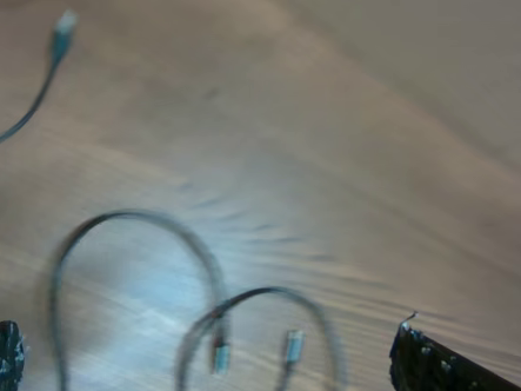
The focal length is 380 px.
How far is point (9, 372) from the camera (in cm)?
8.9
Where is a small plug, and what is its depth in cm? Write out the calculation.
Position in the image: (294, 349)
Opposite edges: (293, 362), (296, 329)
Apparent span = sqrt((296 - 293)**2 + (362 - 329)**2) = 33 px
Real span ~ 3.2 cm
Distance = focal length * real span / apparent span = 380 * 3.2 / 33 = 36.8 cm
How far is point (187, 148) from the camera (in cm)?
37.7
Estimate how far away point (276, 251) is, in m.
0.392
